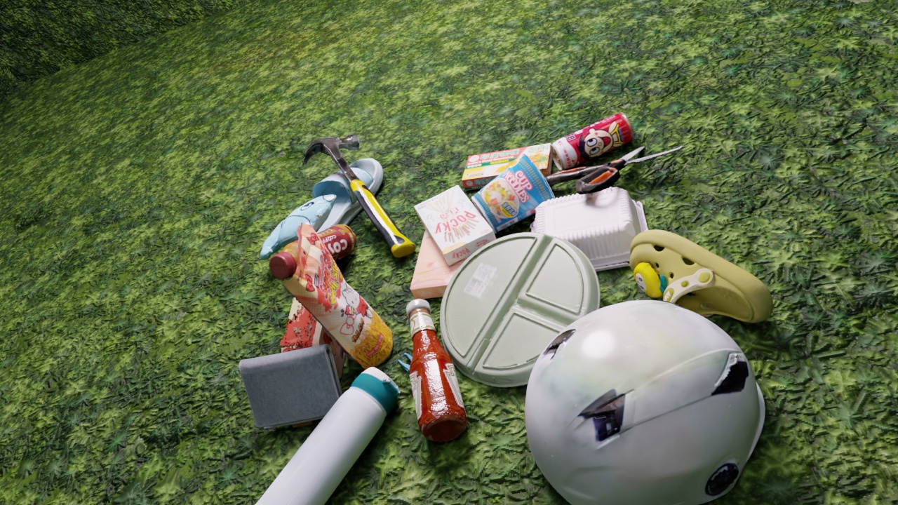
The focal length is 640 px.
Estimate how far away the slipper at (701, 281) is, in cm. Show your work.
Edge pixels: (630, 253), (772, 303)
Real span across the line of sight ≈ 18.5 cm
Span in the image = √((772 - 630)² + (303 - 253)²) = 151 px
Distance from the camera = focal length × real span / span in the image = 640 × 18.5 / 151 = 78.4 cm
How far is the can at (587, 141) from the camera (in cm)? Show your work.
Edge pixels: (553, 159), (630, 125)
Real span across the line of sight ≈ 14.3 cm
Span in the image = √((630 - 553)² + (159 - 125)²) = 84 px
Distance from the camera = focal length × real span / span in the image = 640 × 14.3 / 84 = 109.0 cm
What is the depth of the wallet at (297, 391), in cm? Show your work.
Edge pixels: (247, 396), (338, 379)
Real span across the line of sight ≈ 12.6 cm
Span in the image = √((338 - 247)² + (396 - 379)²) = 93 px
Distance from the camera = focal length × real span / span in the image = 640 × 12.6 / 93 = 86.7 cm
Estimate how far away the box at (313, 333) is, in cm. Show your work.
Edge pixels: (285, 328), (346, 356)
Real span across the line of sight ≈ 10.0 cm
Span in the image = √((346 - 285)² + (356 - 328)²) = 67 px
Distance from the camera = focal length × real span / span in the image = 640 × 10.0 / 67 = 95.5 cm
